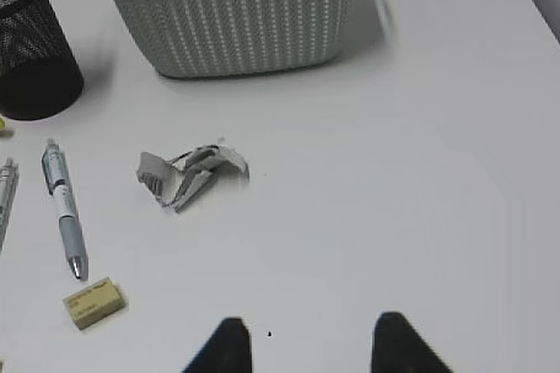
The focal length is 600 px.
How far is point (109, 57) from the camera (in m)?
0.548
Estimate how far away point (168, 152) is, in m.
0.472
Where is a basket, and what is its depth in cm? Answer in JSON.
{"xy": [199, 21], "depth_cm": 47.0}
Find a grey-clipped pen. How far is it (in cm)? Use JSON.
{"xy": [3, 188], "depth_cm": 45.2}
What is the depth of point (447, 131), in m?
0.472
